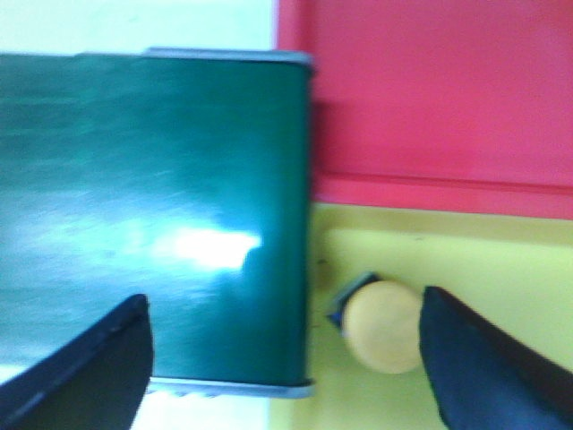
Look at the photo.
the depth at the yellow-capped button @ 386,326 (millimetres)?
Approx. 189 mm.

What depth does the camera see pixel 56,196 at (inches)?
Approx. 8 in.

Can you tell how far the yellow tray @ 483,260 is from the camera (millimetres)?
Approx. 268 mm.

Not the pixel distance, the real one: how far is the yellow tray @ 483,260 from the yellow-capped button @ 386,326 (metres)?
Approx. 0.11 m.

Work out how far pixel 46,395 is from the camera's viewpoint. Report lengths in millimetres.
Approx. 70 mm.

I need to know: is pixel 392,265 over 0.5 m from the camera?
No.

